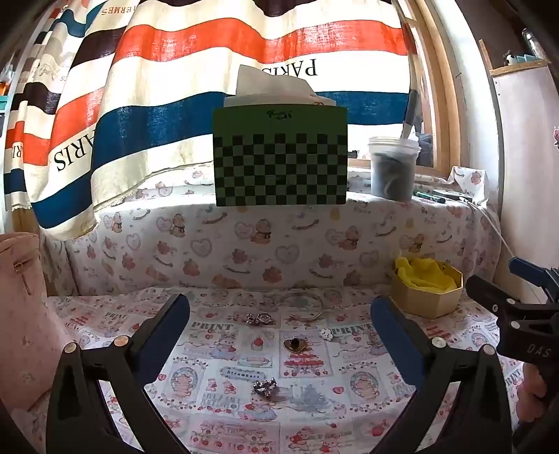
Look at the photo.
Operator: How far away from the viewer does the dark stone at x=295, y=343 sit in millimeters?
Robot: Around 215 millimetres.
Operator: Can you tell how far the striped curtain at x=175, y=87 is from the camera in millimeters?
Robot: About 231 millimetres from the camera.
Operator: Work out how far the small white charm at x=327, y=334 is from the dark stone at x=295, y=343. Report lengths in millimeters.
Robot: Estimated: 39 millimetres.
